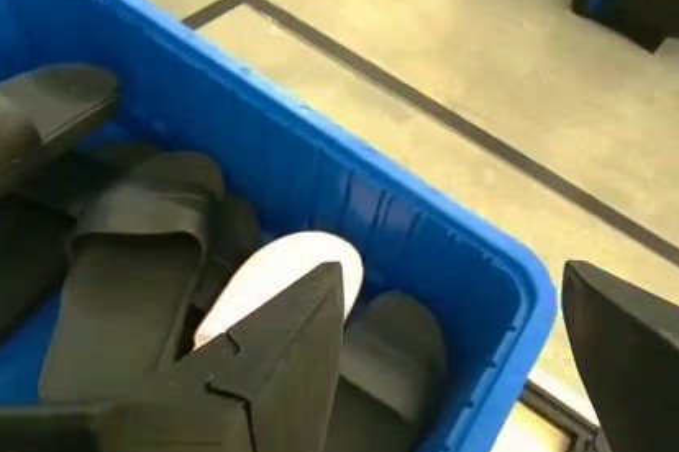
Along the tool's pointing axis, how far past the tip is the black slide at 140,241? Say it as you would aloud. twelve inches
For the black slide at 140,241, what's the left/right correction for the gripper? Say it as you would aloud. left nine inches
